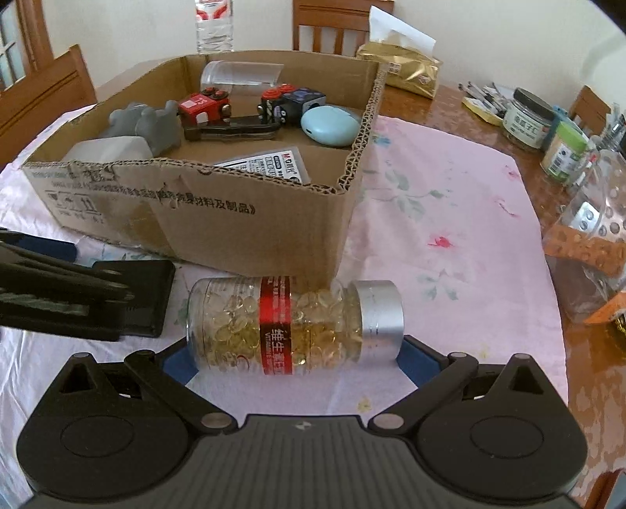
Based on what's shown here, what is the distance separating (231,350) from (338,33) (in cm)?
121.0

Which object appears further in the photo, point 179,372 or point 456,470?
point 179,372

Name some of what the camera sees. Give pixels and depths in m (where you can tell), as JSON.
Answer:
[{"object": "gold bag", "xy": [407, 70], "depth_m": 0.341}, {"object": "water bottle", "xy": [213, 27]}, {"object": "box", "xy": [234, 219], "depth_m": 0.125}, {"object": "large clear jar", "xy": [587, 250]}]

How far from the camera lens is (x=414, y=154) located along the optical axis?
257 millimetres

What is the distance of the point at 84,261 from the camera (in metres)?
0.178

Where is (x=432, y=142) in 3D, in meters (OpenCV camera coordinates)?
(0.140, -0.138, 0.274)

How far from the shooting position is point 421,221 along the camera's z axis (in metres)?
0.204

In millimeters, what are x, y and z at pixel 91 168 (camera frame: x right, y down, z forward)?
(-117, -55, 123)

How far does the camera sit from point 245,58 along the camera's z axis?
0.872 feet

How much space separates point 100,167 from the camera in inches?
4.70

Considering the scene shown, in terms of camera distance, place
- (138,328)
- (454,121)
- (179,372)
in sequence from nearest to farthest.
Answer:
(179,372) < (138,328) < (454,121)

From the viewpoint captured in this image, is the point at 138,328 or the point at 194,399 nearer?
the point at 194,399

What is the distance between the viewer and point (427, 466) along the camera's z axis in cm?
4.0

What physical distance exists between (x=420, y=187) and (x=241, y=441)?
0.768 feet

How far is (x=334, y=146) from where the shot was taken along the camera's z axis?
22.8cm

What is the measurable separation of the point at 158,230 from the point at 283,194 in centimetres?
8.7

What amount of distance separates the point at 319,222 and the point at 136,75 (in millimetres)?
650

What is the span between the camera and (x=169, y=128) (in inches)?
8.15
